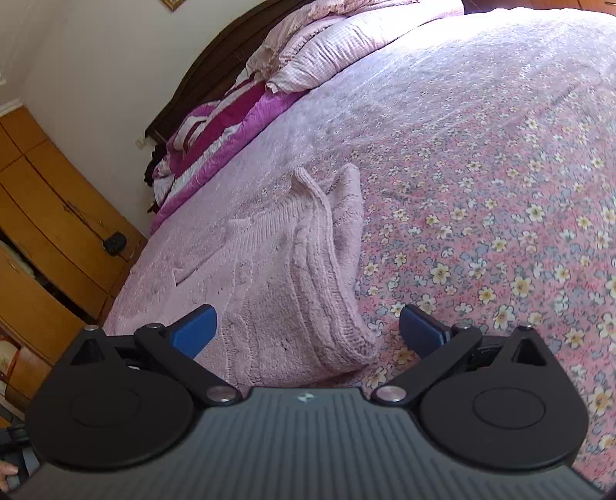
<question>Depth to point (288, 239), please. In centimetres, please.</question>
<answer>24.5 centimetres.</answer>
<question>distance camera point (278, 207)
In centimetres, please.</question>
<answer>32.0 centimetres.</answer>
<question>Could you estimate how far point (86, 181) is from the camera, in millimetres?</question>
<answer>2225 millimetres.</answer>
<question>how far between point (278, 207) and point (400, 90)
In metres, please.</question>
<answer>0.298 metres.</answer>
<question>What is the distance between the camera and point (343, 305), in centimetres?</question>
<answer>15.6 centimetres.</answer>
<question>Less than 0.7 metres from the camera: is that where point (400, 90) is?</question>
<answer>Yes.</answer>
